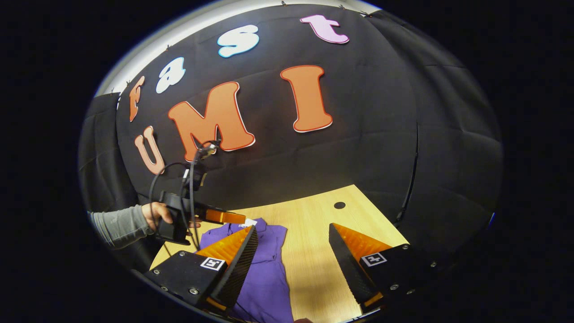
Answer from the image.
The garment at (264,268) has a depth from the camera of 34 centimetres.
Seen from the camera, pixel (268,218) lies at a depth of 64 centimetres.
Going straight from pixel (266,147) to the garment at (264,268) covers 51 centimetres.
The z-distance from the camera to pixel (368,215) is 50 centimetres.
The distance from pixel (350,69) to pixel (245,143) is 56 centimetres.
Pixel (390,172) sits 64 centimetres from the camera.
